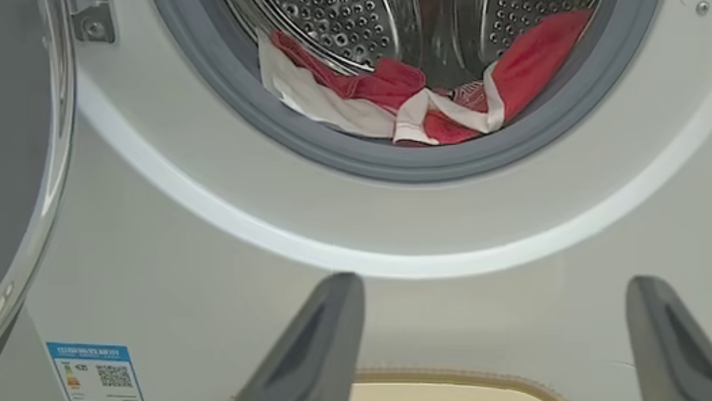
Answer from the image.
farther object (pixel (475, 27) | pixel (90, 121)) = Pixel (475, 27)
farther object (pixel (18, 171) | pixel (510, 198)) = Pixel (510, 198)
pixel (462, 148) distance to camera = 46.8 centimeters
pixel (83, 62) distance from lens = 48.4 centimeters
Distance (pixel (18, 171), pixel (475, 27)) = 54.4 centimeters
